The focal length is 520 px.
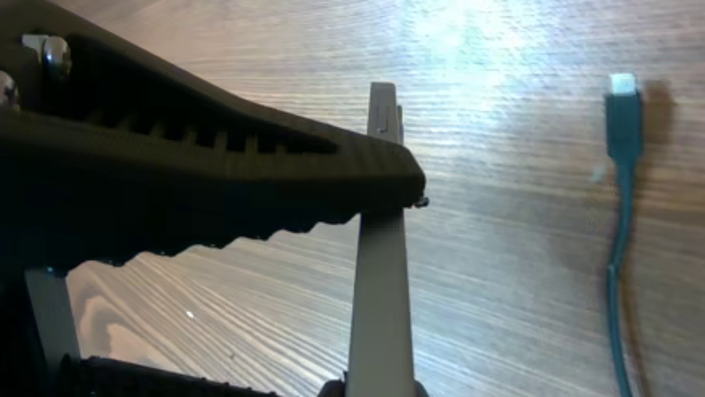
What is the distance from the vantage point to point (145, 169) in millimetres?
60

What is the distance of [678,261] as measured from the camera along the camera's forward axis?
181 millimetres

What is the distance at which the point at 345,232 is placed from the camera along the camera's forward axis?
0.994 ft

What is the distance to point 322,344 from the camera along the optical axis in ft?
1.068

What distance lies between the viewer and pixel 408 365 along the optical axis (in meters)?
0.072

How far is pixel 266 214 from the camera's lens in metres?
0.071

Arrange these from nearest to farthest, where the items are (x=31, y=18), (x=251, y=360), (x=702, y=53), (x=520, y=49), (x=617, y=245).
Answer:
(x=31, y=18), (x=702, y=53), (x=617, y=245), (x=520, y=49), (x=251, y=360)

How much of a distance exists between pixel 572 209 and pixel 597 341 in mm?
54

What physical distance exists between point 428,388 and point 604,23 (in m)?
0.189

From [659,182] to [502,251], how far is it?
71mm

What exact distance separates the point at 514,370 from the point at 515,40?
5.73 inches

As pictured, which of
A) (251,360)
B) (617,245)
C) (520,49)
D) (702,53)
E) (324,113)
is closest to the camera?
(702,53)

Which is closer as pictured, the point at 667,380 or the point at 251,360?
the point at 667,380

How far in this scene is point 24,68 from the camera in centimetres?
8.1

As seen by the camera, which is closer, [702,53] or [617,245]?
[702,53]

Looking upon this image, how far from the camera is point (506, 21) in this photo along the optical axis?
221mm

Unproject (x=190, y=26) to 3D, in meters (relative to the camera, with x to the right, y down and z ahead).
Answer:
(-0.122, -0.131, 0.405)

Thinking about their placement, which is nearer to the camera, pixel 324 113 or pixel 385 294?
pixel 385 294

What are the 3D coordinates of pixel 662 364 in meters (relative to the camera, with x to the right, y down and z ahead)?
(0.116, 0.062, 0.187)

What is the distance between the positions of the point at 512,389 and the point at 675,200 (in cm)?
11.0

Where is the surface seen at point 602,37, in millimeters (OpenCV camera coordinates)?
(95, -61, 194)

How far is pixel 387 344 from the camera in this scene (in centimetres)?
7.6

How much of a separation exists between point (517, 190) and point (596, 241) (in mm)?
39
